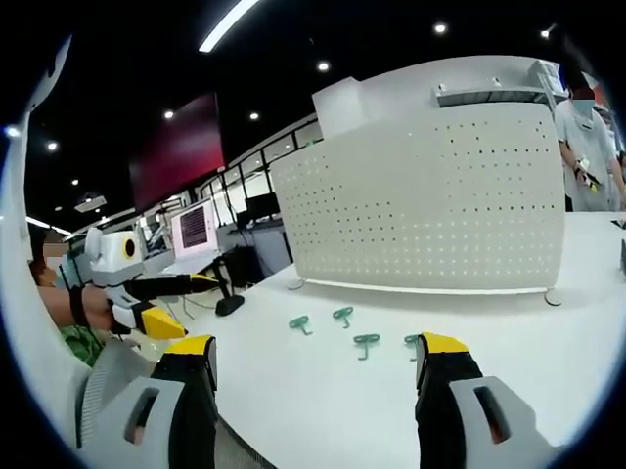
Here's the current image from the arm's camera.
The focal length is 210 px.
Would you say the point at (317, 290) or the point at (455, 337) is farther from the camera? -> point at (317, 290)
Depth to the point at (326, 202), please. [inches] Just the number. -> 19.4
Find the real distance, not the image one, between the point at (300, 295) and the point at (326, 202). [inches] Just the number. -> 10.2
